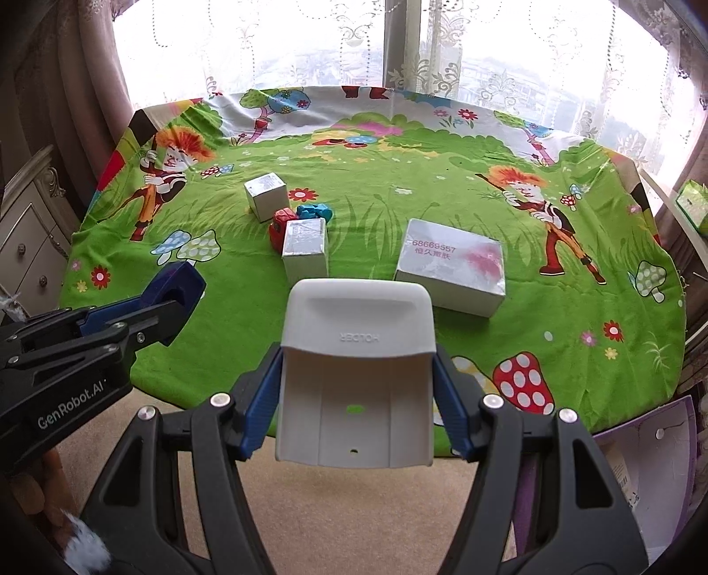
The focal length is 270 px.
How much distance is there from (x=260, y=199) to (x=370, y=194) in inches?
5.16

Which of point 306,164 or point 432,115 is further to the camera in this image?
point 432,115

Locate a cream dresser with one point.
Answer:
[27,239]

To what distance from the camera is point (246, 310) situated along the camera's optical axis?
0.215 m

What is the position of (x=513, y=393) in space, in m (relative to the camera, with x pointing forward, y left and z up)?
(0.168, -0.117, -0.090)

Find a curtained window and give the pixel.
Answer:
(398, 44)

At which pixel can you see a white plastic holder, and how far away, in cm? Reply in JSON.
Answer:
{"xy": [356, 354], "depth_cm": 9.8}

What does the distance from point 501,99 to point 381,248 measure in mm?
534

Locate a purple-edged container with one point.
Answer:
(642, 469)

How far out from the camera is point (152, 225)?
0.972 ft

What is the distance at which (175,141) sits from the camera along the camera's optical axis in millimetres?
369

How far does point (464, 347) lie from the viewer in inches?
7.66

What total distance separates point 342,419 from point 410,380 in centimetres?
3.3

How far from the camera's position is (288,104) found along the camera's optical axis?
50.6 cm

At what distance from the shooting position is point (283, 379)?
10.1 cm

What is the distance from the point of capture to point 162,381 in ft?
0.539

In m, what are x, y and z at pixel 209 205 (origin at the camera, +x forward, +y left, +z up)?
(0.314, 0.197, 0.092)

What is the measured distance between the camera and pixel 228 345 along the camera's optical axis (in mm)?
192

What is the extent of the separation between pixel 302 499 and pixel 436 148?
506 mm

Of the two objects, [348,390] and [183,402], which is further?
[183,402]

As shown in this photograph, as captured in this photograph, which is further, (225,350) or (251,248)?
(251,248)
